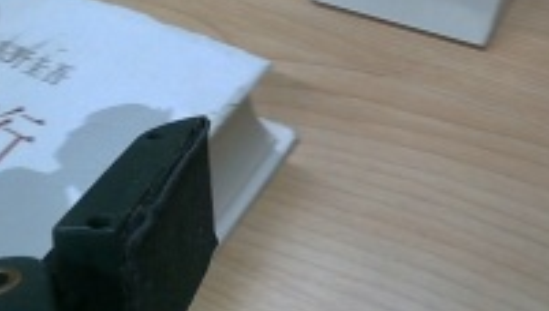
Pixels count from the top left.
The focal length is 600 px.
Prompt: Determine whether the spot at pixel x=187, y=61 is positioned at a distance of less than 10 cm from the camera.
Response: No

